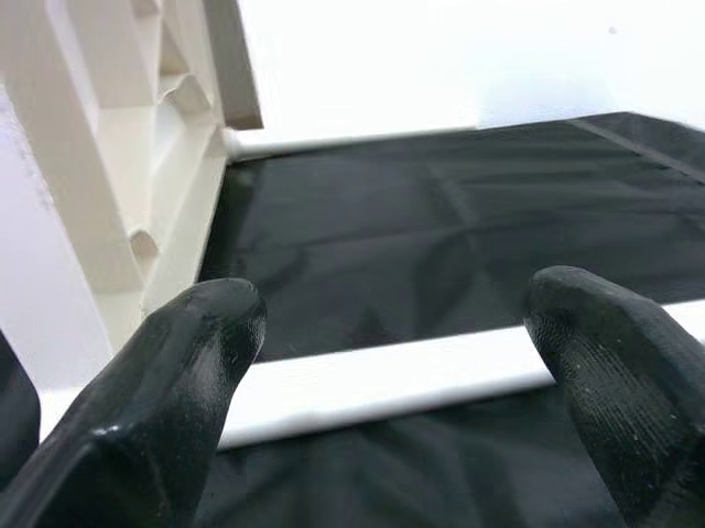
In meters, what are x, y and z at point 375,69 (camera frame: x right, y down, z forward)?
(0.032, -0.280, 0.647)

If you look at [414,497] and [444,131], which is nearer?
[414,497]

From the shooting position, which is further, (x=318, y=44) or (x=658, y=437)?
(x=318, y=44)

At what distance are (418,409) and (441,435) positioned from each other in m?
0.017

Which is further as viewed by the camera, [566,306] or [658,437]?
[566,306]

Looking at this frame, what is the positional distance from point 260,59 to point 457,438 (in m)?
0.578

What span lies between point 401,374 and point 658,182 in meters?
0.387

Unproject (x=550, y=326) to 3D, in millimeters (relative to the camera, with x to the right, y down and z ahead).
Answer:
(40, 13, 92)

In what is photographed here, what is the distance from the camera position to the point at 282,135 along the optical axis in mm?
677

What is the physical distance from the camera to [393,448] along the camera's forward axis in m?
0.212

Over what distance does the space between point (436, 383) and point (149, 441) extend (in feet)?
0.606

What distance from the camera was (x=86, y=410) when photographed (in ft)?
0.191

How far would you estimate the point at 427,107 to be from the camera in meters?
0.683

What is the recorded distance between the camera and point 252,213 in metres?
0.481

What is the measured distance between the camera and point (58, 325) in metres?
0.175

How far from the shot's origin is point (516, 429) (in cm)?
21.4

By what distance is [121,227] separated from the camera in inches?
7.53

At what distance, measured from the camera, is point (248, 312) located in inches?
3.39

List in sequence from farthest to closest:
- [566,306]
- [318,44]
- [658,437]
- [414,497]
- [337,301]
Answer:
[318,44], [337,301], [414,497], [566,306], [658,437]

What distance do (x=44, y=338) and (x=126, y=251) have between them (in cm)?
4.6

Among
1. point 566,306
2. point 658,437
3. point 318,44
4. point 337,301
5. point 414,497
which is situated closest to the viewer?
point 658,437

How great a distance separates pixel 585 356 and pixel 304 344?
0.219m

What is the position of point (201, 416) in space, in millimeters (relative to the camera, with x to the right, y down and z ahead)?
(-23, 23, 69)
